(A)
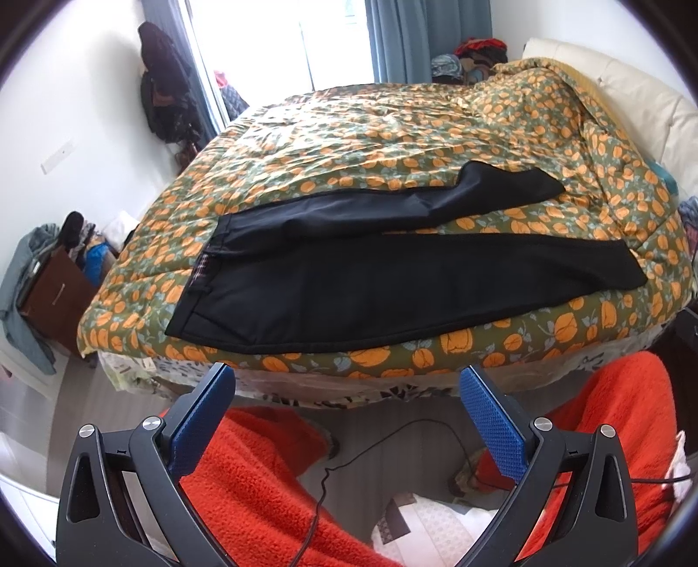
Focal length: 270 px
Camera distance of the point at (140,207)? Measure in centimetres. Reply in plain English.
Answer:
About 177.7 cm.
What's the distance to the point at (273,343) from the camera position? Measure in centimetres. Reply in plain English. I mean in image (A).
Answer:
Estimated at 35.5 cm.
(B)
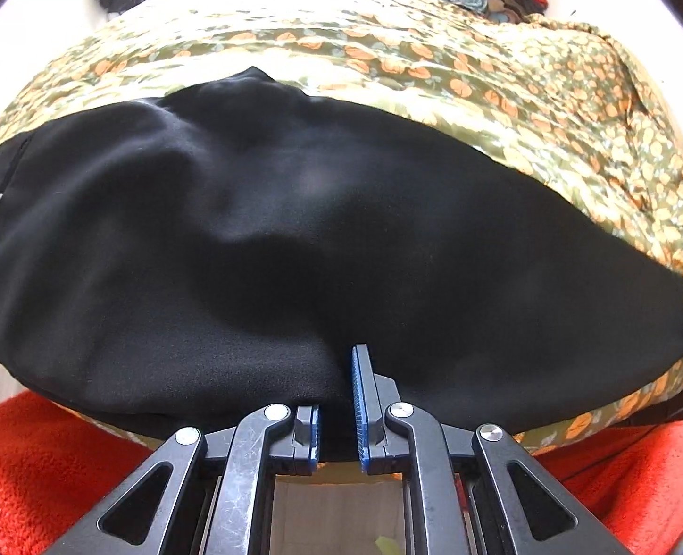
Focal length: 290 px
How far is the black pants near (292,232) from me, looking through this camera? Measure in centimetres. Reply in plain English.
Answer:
It's 13.3 cm away.
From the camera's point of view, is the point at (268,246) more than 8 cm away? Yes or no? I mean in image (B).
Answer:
Yes.
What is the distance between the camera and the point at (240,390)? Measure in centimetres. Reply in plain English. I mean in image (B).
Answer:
Its depth is about 10.4 cm.
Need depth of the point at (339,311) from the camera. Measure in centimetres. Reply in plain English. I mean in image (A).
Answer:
37.7 cm.
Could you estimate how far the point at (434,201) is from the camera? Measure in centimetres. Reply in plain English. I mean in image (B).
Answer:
The depth is 16.4 cm.
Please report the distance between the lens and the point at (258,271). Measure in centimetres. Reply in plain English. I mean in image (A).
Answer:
The point at (258,271) sits about 44.5 cm away.
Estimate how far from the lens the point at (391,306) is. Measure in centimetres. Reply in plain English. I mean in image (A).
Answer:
The point at (391,306) sits about 37.5 cm away.
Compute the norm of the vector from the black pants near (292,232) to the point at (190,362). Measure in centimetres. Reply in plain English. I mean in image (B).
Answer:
Just about 7.4 cm.
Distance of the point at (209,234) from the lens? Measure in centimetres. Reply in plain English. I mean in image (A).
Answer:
I'd estimate 58.1 cm.
